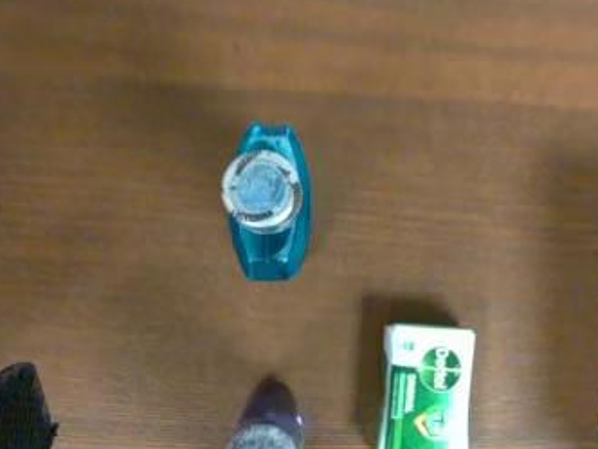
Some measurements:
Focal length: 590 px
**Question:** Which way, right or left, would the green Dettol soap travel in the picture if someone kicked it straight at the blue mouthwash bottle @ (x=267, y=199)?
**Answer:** left

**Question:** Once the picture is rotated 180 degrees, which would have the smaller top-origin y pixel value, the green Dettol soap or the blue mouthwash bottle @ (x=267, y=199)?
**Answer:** the green Dettol soap

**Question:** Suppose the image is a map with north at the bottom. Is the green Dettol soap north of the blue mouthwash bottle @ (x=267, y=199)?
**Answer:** yes

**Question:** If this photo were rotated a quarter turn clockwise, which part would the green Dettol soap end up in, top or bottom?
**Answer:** bottom

